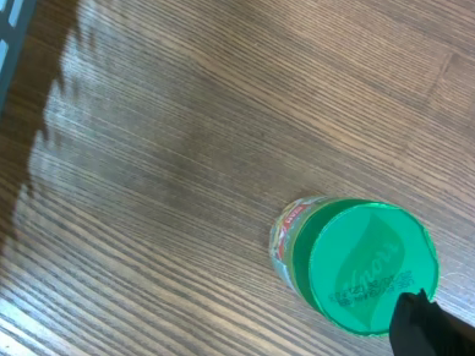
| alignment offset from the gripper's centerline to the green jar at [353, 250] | 77 mm right, 44 mm down |
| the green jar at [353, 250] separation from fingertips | 124 mm |
